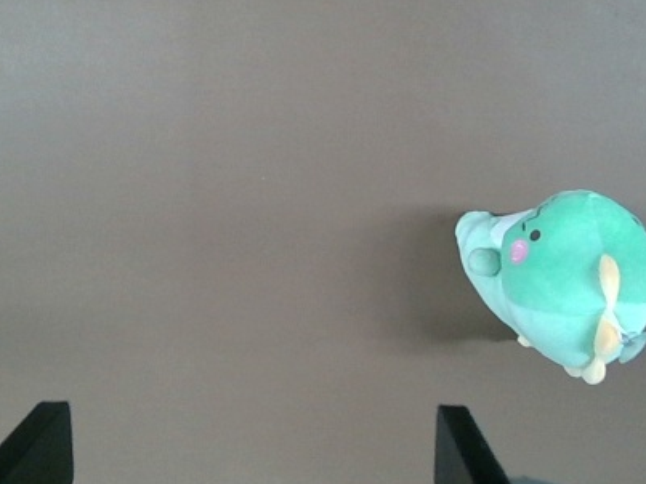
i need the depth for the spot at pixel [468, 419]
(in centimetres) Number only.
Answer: 14.2
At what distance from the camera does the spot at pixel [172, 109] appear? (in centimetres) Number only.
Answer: 56.2
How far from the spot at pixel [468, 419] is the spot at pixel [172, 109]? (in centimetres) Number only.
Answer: 48.2
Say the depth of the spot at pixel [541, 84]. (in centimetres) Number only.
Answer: 55.8
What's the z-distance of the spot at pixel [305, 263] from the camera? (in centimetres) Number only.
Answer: 59.1
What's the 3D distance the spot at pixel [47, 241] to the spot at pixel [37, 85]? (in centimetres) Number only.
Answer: 14.7
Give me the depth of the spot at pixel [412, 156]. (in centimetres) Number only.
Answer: 57.1
